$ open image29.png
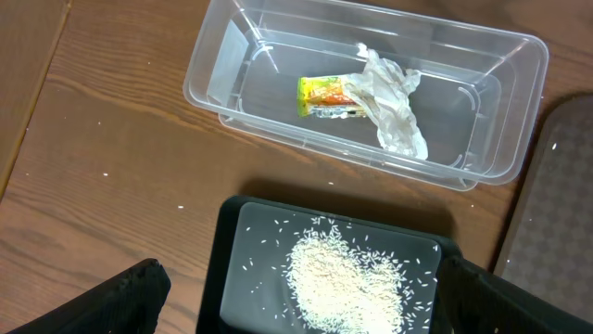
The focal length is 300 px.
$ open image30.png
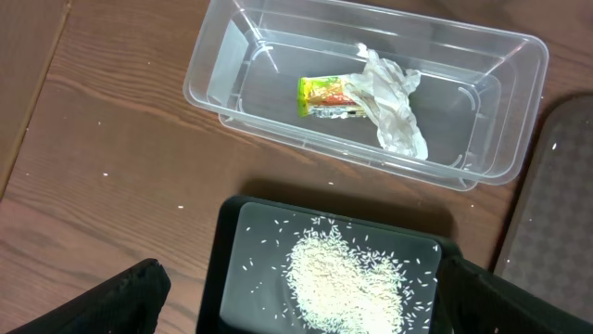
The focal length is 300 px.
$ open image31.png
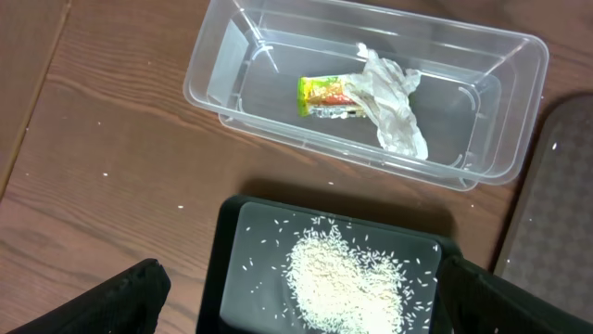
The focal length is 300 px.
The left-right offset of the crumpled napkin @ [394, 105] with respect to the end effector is 10.1 centimeters to the right.
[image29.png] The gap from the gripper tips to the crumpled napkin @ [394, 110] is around 26.4 centimeters.
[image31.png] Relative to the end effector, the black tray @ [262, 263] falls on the left.
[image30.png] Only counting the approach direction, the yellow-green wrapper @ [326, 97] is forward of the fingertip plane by 28.4 centimeters.
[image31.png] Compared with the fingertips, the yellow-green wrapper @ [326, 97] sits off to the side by 3.3 centimeters to the right.
